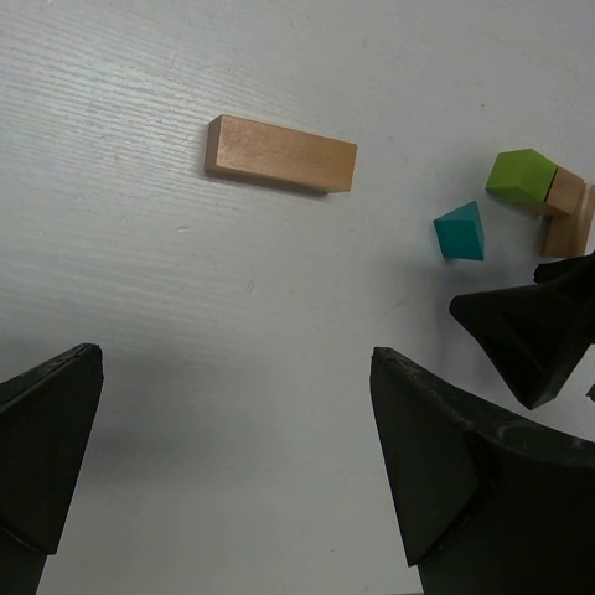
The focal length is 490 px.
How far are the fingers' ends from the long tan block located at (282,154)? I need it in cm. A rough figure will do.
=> 13 centimetres
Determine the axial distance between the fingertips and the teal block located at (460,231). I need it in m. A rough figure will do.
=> 0.14 metres
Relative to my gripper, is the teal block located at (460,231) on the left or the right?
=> right
